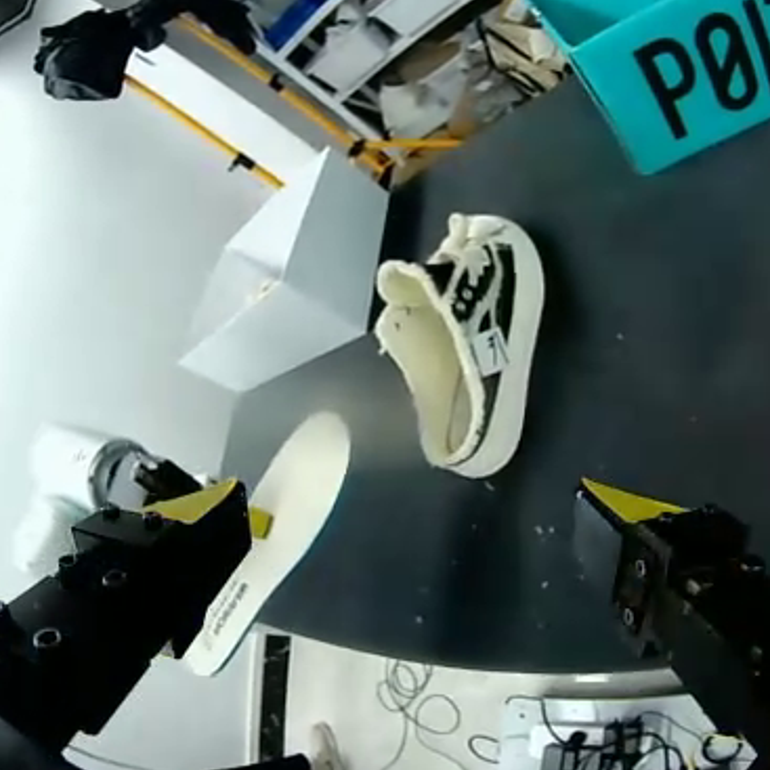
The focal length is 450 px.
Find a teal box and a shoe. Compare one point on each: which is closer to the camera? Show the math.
Teal box: at (726, 26), depth ≈ 22.4 cm
Shoe: at (464, 330), depth ≈ 33.9 cm
Compare the depths: 22.4 < 33.9
Answer: teal box
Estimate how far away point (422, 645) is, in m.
0.314
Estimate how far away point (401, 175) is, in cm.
237.8
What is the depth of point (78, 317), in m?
1.279
